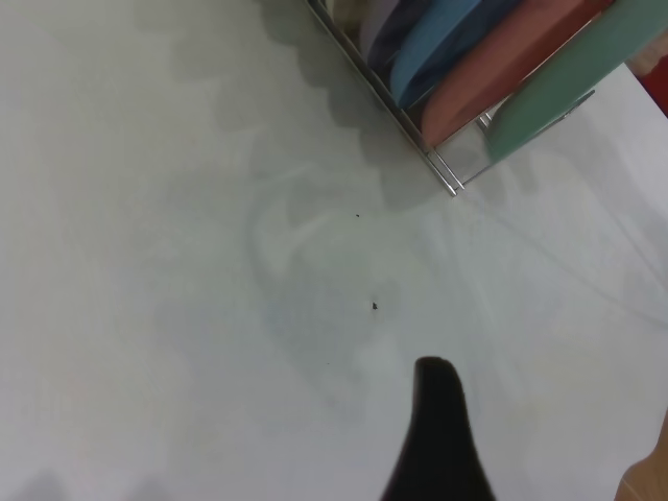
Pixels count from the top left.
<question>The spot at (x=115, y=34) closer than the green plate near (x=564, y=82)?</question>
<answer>No.</answer>
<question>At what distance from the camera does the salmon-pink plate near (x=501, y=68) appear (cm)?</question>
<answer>The camera is 38.3 centimeters from the salmon-pink plate near (x=501, y=68).</answer>
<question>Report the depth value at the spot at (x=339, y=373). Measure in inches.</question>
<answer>Around 15.7 inches.</answer>
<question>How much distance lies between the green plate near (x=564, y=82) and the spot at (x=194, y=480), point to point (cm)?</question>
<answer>About 28.5 centimeters.</answer>
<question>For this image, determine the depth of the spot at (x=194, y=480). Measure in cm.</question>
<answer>The spot at (x=194, y=480) sits about 32.9 centimeters away.</answer>
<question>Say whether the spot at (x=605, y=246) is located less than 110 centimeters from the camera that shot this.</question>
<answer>Yes.</answer>
